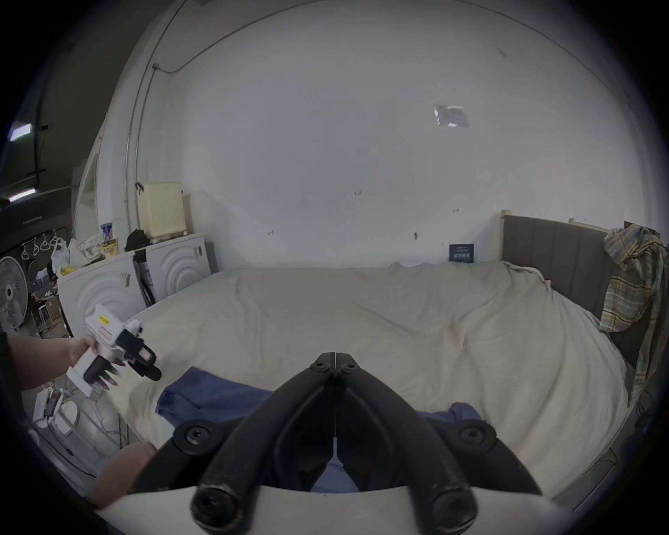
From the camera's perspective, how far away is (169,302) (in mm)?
837

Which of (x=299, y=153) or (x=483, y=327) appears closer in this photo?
(x=483, y=327)

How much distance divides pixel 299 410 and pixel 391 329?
1.705 feet

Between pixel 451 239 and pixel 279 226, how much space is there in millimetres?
1159

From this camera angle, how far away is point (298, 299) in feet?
2.621

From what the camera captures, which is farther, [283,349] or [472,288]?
[472,288]

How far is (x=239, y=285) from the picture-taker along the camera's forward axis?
103.2 cm

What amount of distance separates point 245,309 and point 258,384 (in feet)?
1.374

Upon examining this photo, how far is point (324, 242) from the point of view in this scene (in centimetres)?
130.2

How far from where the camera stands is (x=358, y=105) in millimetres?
992

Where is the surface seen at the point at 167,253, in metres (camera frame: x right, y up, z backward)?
(-1.133, 0.095, -1.030)

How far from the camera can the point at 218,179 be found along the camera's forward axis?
4.450ft

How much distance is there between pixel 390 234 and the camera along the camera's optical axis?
3.909ft

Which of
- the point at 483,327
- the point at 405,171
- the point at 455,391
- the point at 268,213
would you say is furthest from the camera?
the point at 268,213

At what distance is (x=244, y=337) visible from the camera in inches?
21.66

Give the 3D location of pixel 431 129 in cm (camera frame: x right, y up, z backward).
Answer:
(60.3, 85.9, -93.9)

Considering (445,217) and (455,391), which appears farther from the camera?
(445,217)

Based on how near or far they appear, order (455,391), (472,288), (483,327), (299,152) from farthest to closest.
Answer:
(299,152) → (472,288) → (483,327) → (455,391)

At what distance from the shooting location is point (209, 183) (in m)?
1.387

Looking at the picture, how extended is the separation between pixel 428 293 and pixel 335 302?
36.6 cm

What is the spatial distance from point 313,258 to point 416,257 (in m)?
0.687

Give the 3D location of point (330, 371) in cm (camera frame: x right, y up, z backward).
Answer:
(-0.2, -5.2, -9.0)

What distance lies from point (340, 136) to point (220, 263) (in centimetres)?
140.7
